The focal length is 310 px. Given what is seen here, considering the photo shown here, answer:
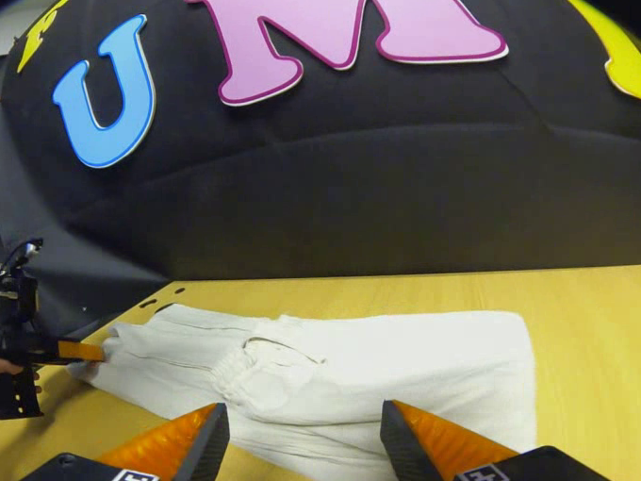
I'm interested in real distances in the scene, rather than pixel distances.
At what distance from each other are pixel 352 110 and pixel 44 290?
100.3 centimetres

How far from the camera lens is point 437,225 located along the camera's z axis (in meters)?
0.383

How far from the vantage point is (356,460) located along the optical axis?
161mm

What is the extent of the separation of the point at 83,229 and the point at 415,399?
84.7cm

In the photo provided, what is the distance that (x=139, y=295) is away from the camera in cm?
69.5

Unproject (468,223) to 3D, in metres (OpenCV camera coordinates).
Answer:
(0.194, -0.029, 0.365)

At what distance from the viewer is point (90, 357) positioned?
1.133ft

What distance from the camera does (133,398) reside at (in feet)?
0.908

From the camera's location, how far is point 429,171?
34.6 centimetres

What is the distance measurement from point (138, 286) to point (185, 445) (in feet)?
2.440

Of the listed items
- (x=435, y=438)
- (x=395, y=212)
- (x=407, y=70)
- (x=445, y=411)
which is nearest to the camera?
(x=435, y=438)

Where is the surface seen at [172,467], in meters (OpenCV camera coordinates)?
(-0.051, 0.088, 0.067)

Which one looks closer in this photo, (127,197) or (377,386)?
(377,386)

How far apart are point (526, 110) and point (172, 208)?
22.61 inches

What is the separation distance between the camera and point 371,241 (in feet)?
1.421

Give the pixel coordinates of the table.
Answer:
(600, 344)

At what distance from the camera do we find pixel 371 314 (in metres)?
0.380
